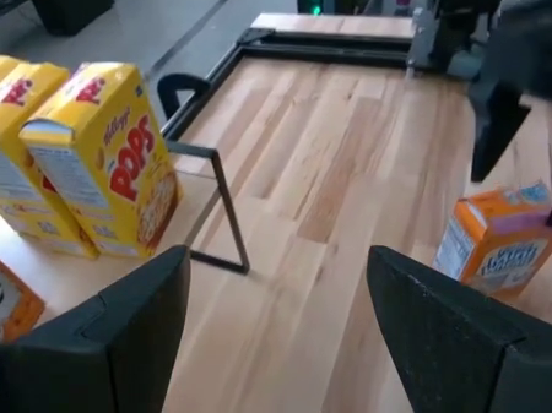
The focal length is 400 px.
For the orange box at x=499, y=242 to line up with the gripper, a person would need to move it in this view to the left.
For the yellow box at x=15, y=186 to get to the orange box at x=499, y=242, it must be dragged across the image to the right.
